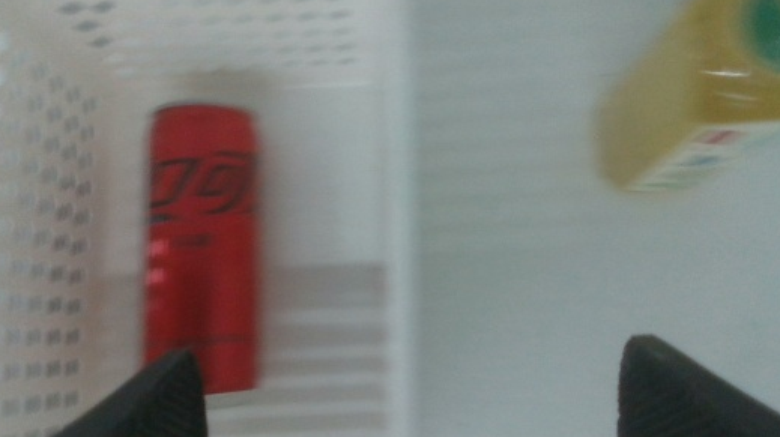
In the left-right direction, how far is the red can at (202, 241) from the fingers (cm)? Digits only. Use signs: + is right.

-8.6

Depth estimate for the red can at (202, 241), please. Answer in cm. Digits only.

29.9

